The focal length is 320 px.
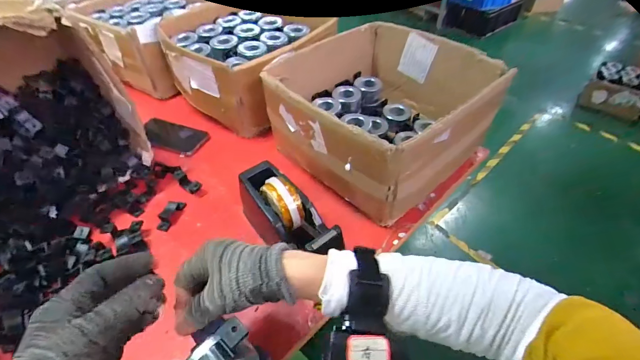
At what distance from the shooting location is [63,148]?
1.886 feet

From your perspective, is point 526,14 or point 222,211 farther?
point 526,14

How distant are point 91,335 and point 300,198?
0.960ft

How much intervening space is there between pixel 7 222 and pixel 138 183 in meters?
0.20

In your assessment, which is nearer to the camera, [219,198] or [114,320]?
[114,320]

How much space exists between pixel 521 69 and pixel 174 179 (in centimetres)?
248.6

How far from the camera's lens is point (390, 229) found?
52.2cm

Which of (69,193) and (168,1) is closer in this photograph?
(69,193)

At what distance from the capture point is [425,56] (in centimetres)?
63.4

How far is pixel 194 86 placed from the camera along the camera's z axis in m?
0.68

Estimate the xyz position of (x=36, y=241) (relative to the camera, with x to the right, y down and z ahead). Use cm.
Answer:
(-42.8, 9.3, 47.9)

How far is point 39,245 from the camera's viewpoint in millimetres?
478

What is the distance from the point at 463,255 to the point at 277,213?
4.094ft

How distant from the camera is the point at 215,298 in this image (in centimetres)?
27.0

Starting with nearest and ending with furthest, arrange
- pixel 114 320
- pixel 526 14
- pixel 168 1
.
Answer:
pixel 114 320, pixel 168 1, pixel 526 14

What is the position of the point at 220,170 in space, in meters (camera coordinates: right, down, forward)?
(-0.201, -0.019, 0.636)

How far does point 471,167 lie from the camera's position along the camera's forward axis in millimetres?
606

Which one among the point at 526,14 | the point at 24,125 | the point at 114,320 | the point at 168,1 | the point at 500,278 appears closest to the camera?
the point at 114,320

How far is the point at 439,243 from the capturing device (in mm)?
1457

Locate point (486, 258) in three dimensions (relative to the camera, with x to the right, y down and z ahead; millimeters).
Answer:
(753, 356, 1432)

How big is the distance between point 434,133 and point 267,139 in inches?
14.60

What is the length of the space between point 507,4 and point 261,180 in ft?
8.56

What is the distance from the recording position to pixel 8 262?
457mm
